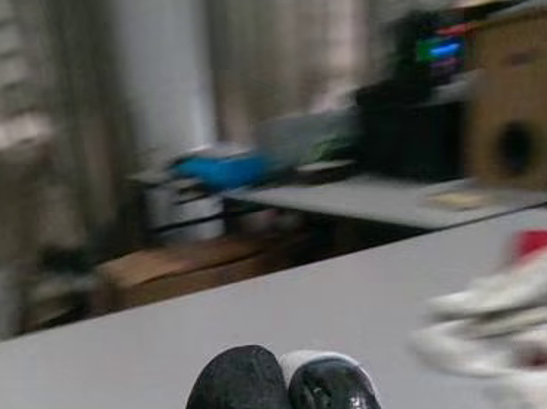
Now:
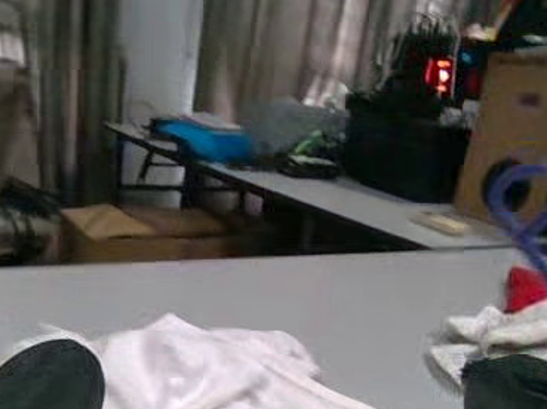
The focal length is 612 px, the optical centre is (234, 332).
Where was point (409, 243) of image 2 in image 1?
[420, 228]
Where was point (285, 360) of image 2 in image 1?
hidden
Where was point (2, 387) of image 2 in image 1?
on the gripper
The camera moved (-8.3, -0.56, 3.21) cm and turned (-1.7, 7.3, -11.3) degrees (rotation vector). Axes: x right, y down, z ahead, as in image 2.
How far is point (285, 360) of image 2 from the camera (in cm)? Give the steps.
In image 1: hidden, so can't triangulate
Depth: about 50.3 cm
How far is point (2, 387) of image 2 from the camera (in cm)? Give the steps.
In image 1: it moves with the camera, so can't triangulate
Depth: about 7.8 cm
